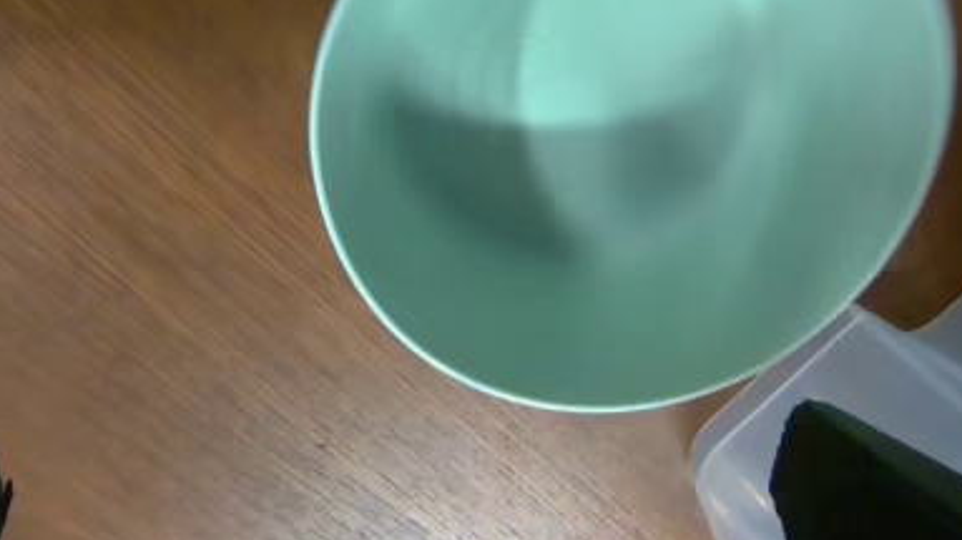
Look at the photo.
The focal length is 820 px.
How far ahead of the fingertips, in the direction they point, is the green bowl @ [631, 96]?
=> 11.5 cm.
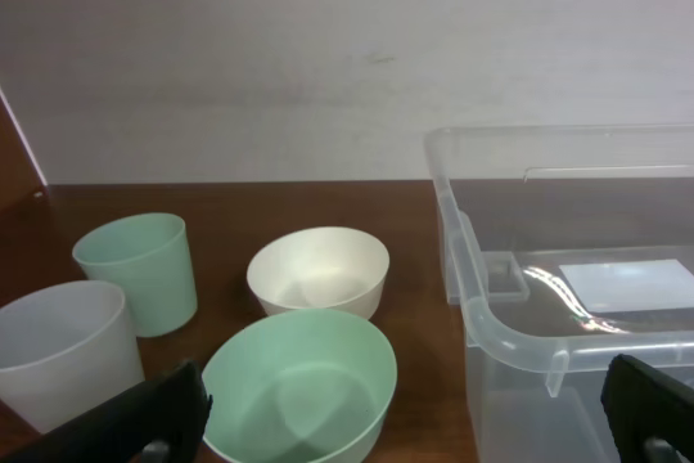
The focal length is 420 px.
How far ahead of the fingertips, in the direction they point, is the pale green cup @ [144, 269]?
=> 19.2 cm.
